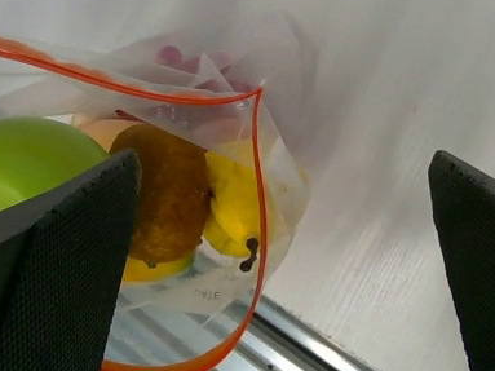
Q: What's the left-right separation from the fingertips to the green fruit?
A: I'd say 3.8 inches to the left.
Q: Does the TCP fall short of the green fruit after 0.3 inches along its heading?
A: yes
